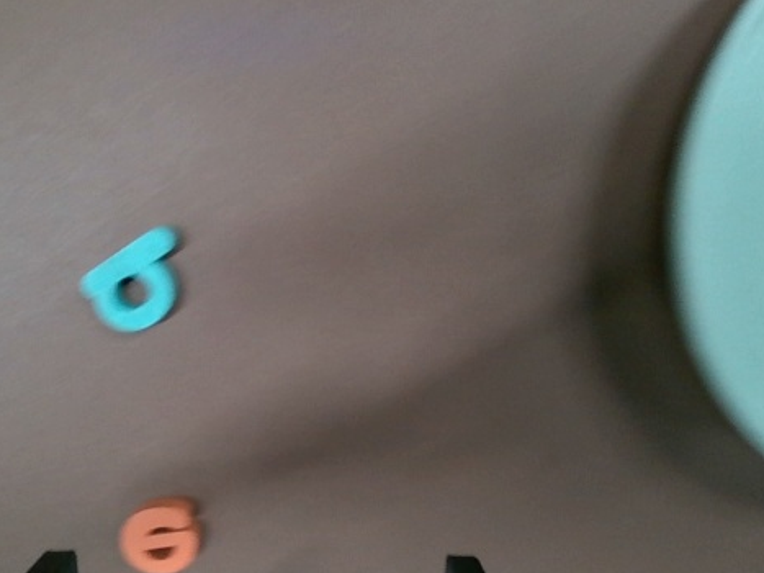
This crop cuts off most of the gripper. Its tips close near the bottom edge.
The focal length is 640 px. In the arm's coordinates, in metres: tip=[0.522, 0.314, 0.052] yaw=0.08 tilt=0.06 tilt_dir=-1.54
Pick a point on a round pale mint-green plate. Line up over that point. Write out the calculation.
Round pale mint-green plate: pixel (750, 198)
Where the gripper would land: (276, 482)
Error right in the picture ~ 0.149 m
Error up in the picture ~ 0.095 m
Picture right, in the arm's axes = (cos(yaw), sin(yaw)) = (cos(0.08), sin(0.08)) = (0.997, 0.080)
Picture up, in the arm's axes = (-sin(yaw), cos(yaw)) = (-0.080, 0.997)
Move = error right * picture right + error up * picture up = 0.149 * (0.997, 0.080) + 0.095 * (-0.080, 0.997) = (0.141, 0.107) m
New position = tip + move = (0.522, 0.314) + (0.141, 0.107) = (0.663, 0.421) m
Length of the move = sqrt(0.141**2 + 0.107**2) = 0.177 m
Already lined up (within 0.02 m)? 0.177 >= 0.02, so no
